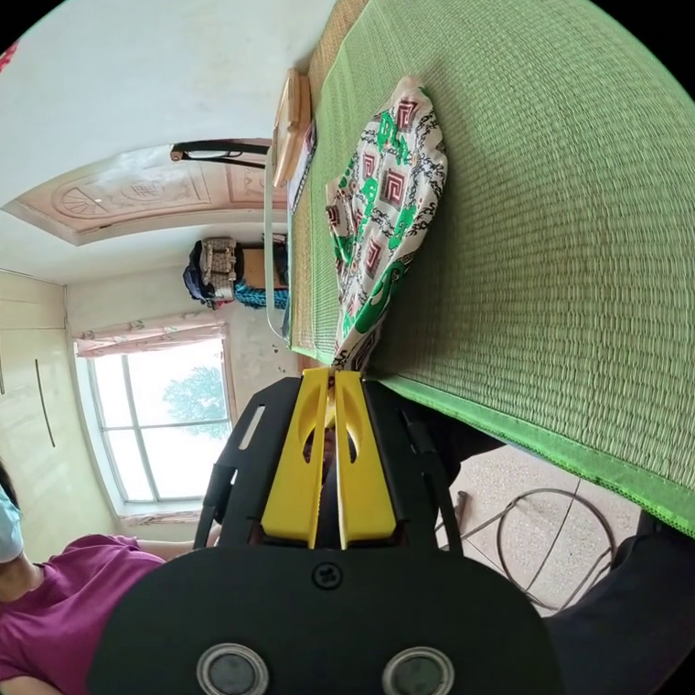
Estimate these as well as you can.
- Estimate depth: point x=518, y=507. Report lengths in feet. Return JSON.
- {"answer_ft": 2.2}
- Depth reading at point x=202, y=288? Report lengths in feet. Return JSON.
- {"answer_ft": 6.9}
- I'd like to know the distance between point x=187, y=353 and point x=202, y=288. Report lengths in feet. Return JSON.
- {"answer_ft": 4.4}
- What's the distance from my viewpoint to point x=377, y=518? Report lengths in feet. Return JSON.
- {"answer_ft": 0.2}
- Is point x=182, y=477 more in the foreground than point x=201, y=232? Return JSON.
- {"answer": false}
